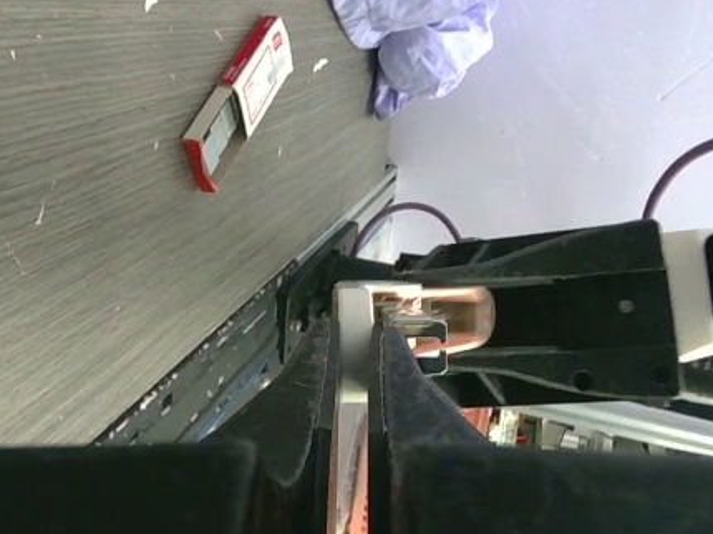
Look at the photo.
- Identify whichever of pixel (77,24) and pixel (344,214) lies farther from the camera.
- pixel (344,214)
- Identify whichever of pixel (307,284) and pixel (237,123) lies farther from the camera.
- pixel (307,284)
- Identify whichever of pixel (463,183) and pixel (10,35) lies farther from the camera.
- pixel (463,183)
